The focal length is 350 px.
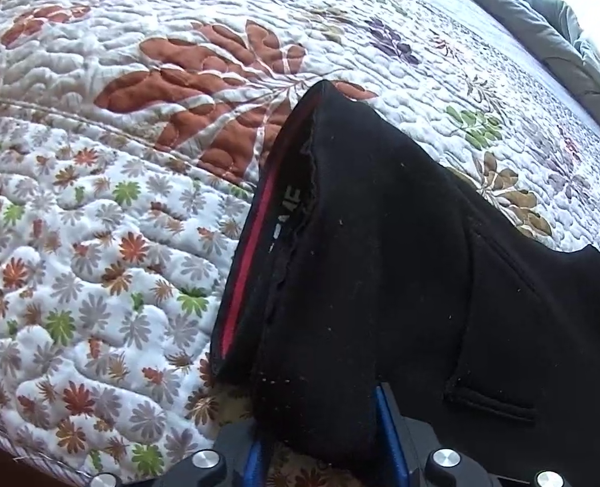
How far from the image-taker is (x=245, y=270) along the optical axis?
0.486ft

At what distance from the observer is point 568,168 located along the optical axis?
1.258 ft

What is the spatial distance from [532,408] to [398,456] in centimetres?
14.9

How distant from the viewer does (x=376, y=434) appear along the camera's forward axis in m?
0.085

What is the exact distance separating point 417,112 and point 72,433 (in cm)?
31.5

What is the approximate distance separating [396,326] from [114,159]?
0.517ft

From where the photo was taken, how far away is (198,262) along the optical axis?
0.497 feet

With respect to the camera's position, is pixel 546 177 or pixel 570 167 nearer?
pixel 546 177

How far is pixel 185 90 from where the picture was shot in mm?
187

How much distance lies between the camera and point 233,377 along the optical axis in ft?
0.413

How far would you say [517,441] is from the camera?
0.146 m

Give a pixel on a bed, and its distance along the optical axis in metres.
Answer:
(110, 189), 0.150 metres

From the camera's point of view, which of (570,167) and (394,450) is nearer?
(394,450)

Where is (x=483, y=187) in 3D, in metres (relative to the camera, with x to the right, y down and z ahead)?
(0.151, -0.053, 0.263)

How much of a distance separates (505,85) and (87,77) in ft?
1.742

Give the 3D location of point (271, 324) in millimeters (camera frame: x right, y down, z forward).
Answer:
(-8, 22, 92)

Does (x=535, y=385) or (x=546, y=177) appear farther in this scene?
(x=546, y=177)

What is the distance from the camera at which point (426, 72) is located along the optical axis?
0.330 metres
